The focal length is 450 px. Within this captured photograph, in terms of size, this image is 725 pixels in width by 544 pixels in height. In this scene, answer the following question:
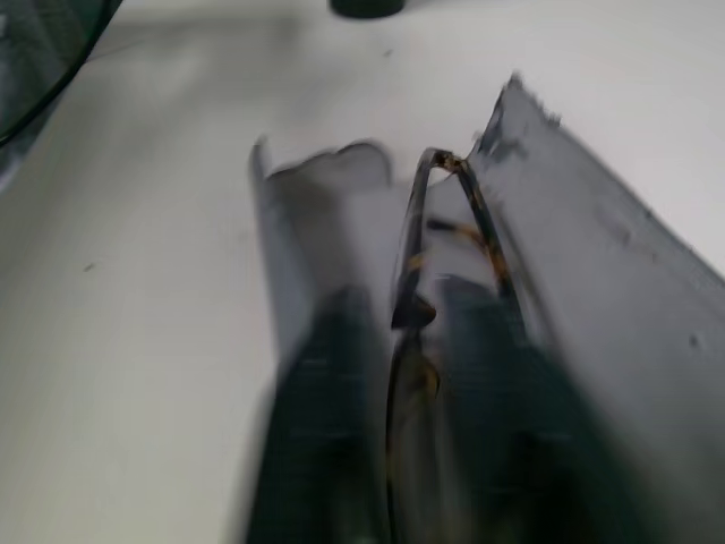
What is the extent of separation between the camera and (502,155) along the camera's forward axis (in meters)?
0.180

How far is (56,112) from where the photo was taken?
27.9 cm

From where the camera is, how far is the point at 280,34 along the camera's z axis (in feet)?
1.083

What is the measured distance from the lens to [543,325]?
0.134 m

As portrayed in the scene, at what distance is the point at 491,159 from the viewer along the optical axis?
18.4 centimetres

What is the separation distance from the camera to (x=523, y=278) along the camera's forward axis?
145 mm

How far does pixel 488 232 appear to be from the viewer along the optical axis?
0.527ft
